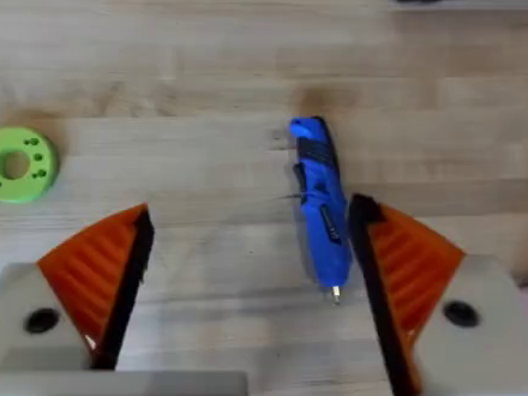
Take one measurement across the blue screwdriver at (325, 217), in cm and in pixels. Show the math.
Real span ≈ 21.5 cm
Edges: (306, 118), (340, 290)
Span in the image = √((340 - 306)² + (290 - 118)²) = 175 px
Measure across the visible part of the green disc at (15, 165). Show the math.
Real span ≈ 8.9 cm
Edges: (15, 127), (15, 202)
Span in the image = 202 - 127 = 75 px
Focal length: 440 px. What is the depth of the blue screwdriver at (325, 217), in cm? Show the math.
Depth = focal length · real span / span in the image = 440 · 21.5 / 175 = 54.1 cm
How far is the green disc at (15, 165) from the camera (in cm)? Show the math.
Depth = focal length · real span / span in the image = 440 · 8.9 / 75 = 52.2 cm
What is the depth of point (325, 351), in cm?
53.8
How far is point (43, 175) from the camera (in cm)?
52.5
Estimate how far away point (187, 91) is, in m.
0.57
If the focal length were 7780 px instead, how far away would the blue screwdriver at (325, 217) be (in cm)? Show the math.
Depth = focal length · real span / span in the image = 7780 · 21.5 / 175 = 955.8 cm
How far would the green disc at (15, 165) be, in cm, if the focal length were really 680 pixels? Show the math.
Depth = focal length · real span / span in the image = 680 · 8.9 / 75 = 80.7 cm
